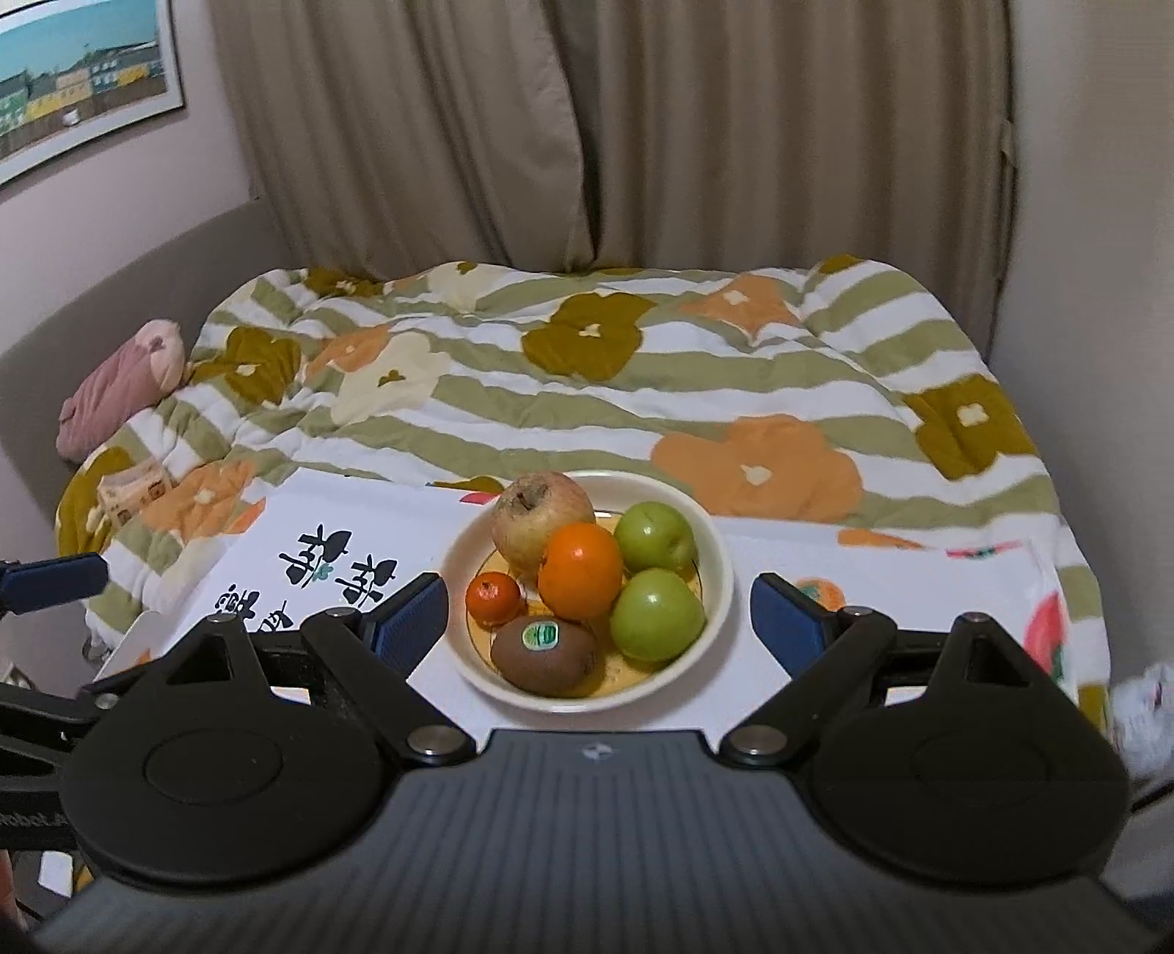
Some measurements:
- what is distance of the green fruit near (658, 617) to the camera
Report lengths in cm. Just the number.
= 29.8
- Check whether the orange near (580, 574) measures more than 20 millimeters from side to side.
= yep
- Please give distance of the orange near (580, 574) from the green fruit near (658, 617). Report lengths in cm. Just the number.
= 5.0
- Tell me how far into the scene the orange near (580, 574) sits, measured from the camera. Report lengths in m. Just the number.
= 0.304
